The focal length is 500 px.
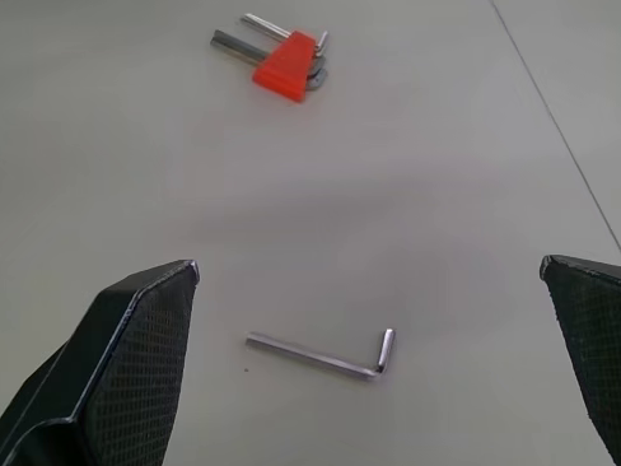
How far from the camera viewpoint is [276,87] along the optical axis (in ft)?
0.964

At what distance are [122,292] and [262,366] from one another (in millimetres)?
142

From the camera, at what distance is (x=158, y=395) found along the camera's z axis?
7.7 centimetres

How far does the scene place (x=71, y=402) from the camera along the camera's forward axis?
0.057m

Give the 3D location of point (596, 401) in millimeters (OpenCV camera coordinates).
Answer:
(48, 29, 85)

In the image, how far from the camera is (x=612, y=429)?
0.261ft

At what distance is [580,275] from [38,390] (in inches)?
3.38

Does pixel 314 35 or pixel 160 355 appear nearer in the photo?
pixel 160 355

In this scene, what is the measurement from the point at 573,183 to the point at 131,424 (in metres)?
0.329

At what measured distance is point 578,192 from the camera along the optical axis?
32.4cm

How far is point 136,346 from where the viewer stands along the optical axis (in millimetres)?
70

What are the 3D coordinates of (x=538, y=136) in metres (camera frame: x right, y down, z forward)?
(0.152, -0.064, 0.341)

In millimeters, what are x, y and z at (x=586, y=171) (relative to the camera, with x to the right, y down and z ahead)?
(182, -41, 337)

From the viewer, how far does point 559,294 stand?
0.097 meters

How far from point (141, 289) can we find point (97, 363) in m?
0.017

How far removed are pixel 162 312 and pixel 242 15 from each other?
277mm

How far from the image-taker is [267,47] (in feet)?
1.019

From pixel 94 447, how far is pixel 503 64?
0.378 metres

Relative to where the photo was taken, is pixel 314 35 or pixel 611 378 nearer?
pixel 611 378

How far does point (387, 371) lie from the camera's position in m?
0.222
